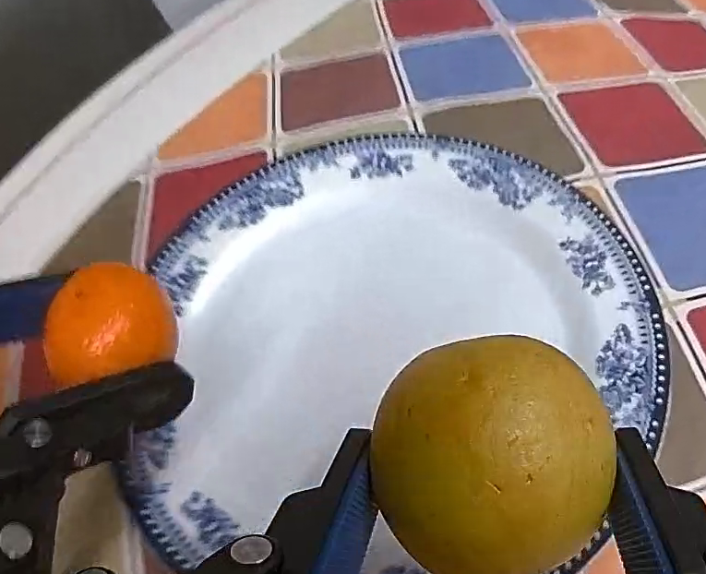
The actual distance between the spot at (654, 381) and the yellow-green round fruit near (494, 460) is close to 119 mm.
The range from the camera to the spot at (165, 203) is 295 mm.
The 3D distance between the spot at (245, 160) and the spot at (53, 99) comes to 520 mm.
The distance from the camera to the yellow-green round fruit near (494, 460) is 85 mm.
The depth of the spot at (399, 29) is 356 mm.
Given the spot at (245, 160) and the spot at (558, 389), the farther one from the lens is the spot at (245, 160).
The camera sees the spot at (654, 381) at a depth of 173 mm.
